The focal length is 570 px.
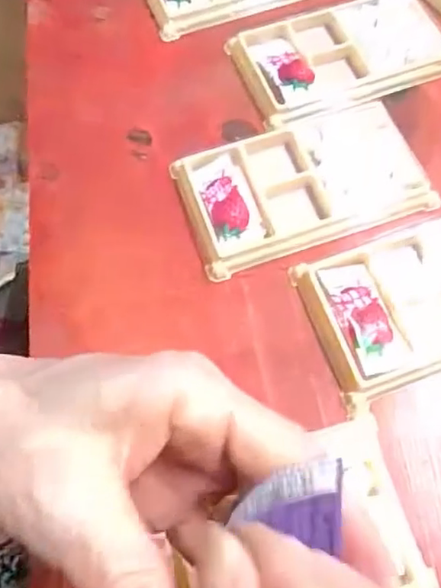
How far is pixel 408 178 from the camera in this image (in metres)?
0.319

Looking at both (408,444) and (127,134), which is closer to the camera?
(408,444)

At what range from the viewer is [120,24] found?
0.391 metres

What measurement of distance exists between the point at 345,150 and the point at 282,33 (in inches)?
4.19

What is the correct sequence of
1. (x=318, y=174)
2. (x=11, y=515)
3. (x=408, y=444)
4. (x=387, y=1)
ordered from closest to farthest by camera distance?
(x=11, y=515), (x=408, y=444), (x=318, y=174), (x=387, y=1)

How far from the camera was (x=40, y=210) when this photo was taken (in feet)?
1.102

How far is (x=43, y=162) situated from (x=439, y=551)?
0.959 feet

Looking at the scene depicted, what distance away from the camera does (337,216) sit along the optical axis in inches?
12.28

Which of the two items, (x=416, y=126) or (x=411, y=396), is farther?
(x=416, y=126)

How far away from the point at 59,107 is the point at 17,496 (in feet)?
0.908

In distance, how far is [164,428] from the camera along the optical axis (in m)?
0.152

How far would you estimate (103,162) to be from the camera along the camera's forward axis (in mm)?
346

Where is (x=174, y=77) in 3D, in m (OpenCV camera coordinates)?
(-0.030, -0.143, 0.370)

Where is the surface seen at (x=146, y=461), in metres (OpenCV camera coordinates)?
(-0.019, 0.044, 0.158)

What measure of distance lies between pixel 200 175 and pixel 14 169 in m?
0.474

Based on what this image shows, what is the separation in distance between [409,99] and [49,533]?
32.0 cm

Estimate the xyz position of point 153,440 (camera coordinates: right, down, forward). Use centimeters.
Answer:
(-1.7, 3.7, 15.4)

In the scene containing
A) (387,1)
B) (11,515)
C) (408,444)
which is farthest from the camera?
(387,1)

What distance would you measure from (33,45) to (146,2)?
8.4 centimetres

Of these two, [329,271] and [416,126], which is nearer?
[329,271]

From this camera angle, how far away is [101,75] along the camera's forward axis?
373mm

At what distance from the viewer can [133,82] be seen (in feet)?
1.216

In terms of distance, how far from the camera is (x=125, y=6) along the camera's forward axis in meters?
0.395
